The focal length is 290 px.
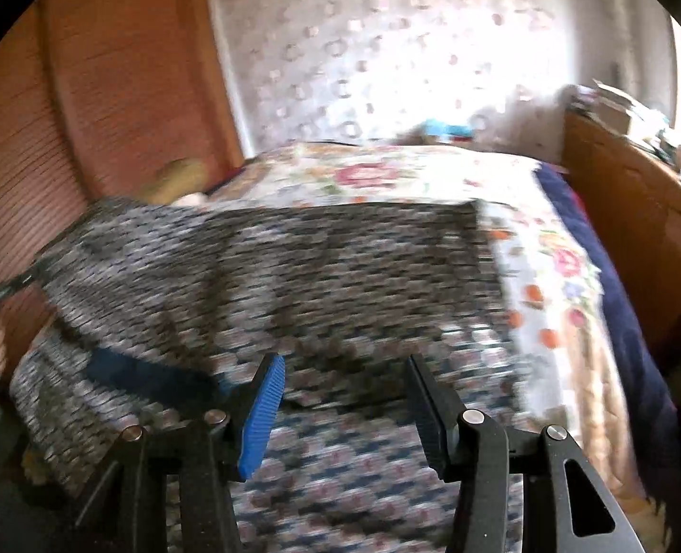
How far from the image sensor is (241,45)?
5.473 ft

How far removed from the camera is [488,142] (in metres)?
1.783

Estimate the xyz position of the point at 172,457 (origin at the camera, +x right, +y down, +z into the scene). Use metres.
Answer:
(-0.044, 0.047, 0.058)

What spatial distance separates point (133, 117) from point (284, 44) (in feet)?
4.542

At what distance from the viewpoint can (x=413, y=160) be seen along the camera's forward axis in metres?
1.399

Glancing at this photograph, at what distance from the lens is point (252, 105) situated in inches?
78.32

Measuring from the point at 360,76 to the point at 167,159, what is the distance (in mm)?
1403

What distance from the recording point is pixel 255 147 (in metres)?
2.223

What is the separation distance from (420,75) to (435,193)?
1155mm

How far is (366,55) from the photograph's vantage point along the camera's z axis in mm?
1602

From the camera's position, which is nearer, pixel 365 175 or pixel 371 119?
pixel 365 175

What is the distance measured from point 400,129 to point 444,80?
19.49 inches

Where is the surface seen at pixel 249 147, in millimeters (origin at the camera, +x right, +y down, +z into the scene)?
(-753, -1079, 2231)

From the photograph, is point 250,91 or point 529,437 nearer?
point 529,437

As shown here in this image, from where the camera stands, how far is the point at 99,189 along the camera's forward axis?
75.1 centimetres

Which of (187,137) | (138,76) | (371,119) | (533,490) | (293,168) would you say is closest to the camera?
(533,490)

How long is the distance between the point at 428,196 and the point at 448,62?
1.241m

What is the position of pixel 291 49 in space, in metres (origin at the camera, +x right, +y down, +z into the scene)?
(-0.350, -1.629, 1.654)

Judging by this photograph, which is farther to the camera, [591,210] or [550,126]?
[550,126]

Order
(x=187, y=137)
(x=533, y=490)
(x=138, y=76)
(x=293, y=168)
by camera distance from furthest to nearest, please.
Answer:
(x=293, y=168) > (x=187, y=137) > (x=138, y=76) > (x=533, y=490)

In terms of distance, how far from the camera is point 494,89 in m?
1.529

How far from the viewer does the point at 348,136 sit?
2024 mm

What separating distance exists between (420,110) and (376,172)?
2.983 feet
